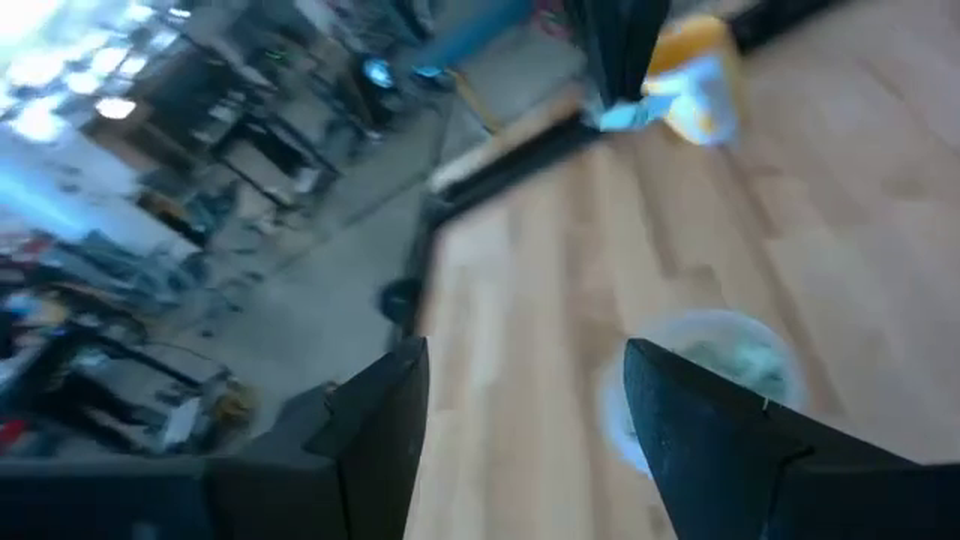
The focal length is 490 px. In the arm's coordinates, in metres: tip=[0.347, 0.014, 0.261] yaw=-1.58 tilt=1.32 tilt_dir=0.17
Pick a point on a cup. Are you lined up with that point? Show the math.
Cup: at (746, 357)
Going straight down, the gripper lands: below the image
Gap right in the image ≈ 0.043 m
Gap up in the image ≈ 0.106 m
Image right, in the arm's axes = (cos(yaw), sin(yaw)) = (cos(-1.58), sin(-1.58)) = (-0.009, -1.000)
Image up, in the arm's axes = (-sin(yaw), cos(yaw)) = (1.000, -0.009)
Move = gap right × image right + gap up × image up = 0.043 × (-0.009, -1.000) + 0.106 × (1.000, -0.009) = (0.106, -0.044) m
Goal = tip + move = (0.347, 0.014) + (0.106, -0.044) = (0.453, -0.030) m
Distance to move = √(0.106² + (-0.044)²) = 0.115 m
Lined up (within 0.02 m)? 0.115 ≥ 0.02, so no
